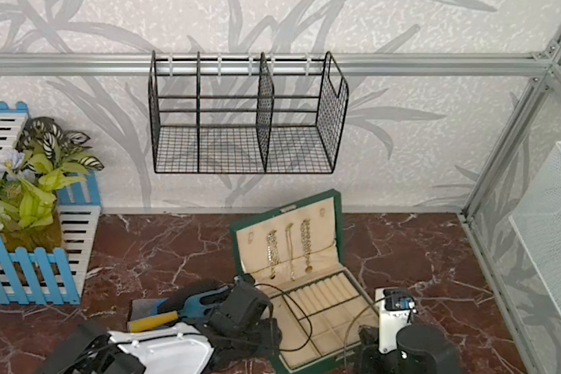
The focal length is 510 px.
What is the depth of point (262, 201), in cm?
123.7
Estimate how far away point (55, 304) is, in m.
1.056
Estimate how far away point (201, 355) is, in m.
0.680
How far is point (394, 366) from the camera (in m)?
0.687
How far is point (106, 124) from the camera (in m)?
1.090
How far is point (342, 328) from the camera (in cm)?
97.1
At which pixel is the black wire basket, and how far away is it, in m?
(210, 114), 1.075 m
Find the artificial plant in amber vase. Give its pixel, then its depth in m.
(27, 183), 0.899 m
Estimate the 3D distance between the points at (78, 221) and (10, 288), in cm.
25.3
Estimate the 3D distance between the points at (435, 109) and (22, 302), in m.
0.962
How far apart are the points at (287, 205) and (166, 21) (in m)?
0.405
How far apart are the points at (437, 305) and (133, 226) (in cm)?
69.8
